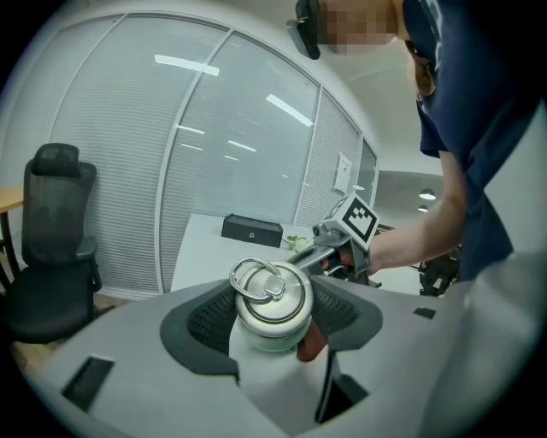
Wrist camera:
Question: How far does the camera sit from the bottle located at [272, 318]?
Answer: roughly 6.6 centimeters

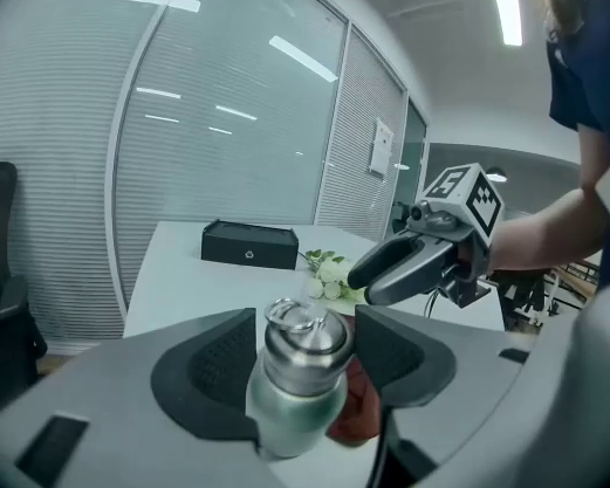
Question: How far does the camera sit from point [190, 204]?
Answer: roughly 69.9 centimeters

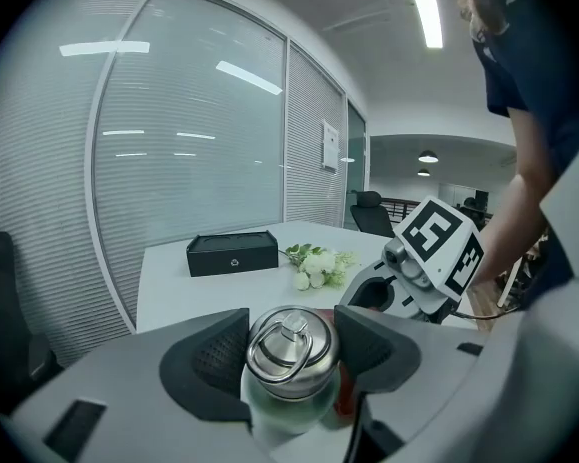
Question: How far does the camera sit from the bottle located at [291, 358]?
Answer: roughly 6.4 centimeters

